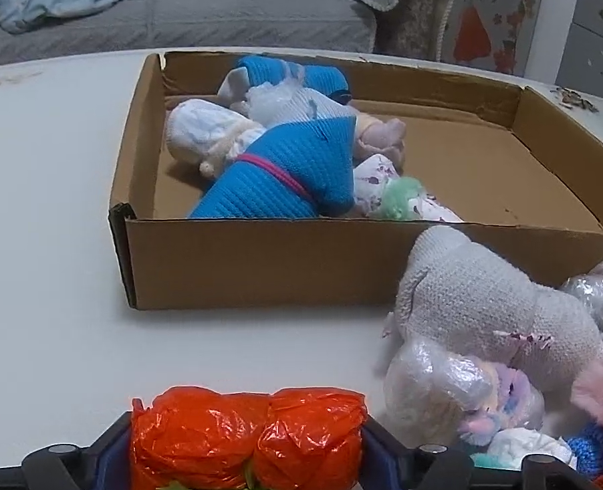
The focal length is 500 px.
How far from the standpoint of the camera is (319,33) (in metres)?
1.187

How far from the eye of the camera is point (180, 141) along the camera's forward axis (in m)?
0.269

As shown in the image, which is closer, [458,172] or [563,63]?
[458,172]

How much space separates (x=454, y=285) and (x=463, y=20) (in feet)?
5.221

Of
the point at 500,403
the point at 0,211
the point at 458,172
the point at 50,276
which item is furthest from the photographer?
the point at 458,172

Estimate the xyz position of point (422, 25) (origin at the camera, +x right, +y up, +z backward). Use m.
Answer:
(0.340, 0.614, -1.270)

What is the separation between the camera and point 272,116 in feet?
0.916

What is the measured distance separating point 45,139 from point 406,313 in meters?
0.294

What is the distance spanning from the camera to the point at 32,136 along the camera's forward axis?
335 millimetres

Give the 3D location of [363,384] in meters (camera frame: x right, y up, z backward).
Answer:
(0.025, -0.053, -0.189)

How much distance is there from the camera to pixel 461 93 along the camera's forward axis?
1.351 feet

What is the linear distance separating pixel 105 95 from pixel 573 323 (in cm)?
39.6

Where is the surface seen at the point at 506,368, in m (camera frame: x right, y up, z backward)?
(0.070, -0.039, -0.156)

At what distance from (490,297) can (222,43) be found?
3.696 ft

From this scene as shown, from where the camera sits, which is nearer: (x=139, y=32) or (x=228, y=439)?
(x=228, y=439)

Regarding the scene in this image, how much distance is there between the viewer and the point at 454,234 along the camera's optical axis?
7.24 inches

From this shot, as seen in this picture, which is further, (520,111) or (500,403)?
(520,111)

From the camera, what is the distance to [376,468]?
0.115 meters

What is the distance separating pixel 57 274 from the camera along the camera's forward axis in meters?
0.218

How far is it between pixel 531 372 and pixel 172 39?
1147 millimetres

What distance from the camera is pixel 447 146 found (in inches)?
14.64

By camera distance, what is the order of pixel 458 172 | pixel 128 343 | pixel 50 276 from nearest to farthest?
1. pixel 128 343
2. pixel 50 276
3. pixel 458 172

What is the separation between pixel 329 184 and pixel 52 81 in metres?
0.368
